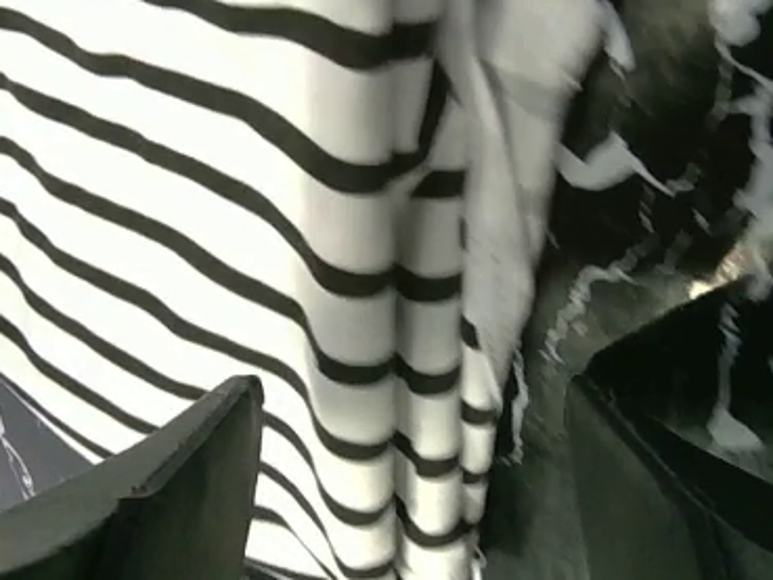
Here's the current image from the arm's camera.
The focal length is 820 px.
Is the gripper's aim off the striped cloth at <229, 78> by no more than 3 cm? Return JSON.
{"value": false}
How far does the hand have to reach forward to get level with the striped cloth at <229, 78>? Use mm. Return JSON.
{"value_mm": 30}
